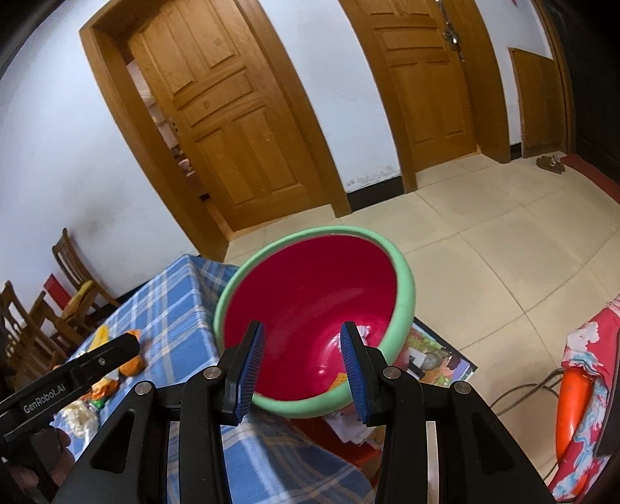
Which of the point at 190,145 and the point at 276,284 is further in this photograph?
the point at 190,145

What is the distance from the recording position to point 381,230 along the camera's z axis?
116.7 centimetres

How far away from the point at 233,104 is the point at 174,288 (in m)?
1.286

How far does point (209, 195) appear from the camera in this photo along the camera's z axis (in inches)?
65.85

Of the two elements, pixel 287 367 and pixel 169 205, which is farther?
pixel 169 205

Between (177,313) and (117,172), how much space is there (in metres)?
1.353

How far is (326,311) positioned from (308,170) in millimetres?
1183

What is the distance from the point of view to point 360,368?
0.083 m

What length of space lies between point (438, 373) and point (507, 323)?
481mm

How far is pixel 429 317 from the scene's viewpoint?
28.82 inches

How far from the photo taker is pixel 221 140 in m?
1.321

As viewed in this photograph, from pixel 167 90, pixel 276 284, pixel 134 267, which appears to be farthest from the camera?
pixel 134 267

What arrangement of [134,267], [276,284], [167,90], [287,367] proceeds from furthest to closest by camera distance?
[134,267] > [167,90] > [287,367] > [276,284]

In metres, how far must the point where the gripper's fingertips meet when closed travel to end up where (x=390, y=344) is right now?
0.087

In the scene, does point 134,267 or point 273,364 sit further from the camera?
point 134,267

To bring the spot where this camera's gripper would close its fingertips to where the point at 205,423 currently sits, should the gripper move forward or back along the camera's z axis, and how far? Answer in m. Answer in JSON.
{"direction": "back", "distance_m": 0.076}

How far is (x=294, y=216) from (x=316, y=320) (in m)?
1.249

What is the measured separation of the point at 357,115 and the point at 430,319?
1.007 m

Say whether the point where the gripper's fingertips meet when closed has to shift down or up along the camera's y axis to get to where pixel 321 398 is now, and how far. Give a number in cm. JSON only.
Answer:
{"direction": "down", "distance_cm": 7.4}

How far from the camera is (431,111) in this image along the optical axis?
121.6cm

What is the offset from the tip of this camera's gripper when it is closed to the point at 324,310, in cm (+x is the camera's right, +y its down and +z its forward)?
(3.5, 4.7, 30.9)

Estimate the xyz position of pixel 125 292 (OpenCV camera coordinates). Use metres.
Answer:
(-1.522, 0.229, 1.614)

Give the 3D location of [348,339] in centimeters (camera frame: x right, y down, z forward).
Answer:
(2.0, 3.4, 10.5)

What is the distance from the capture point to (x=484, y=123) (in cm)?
113.9

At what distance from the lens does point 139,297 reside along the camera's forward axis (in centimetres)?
40.5

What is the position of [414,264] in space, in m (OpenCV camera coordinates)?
(0.457, -0.004, 0.931)

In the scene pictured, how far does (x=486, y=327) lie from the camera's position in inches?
23.59
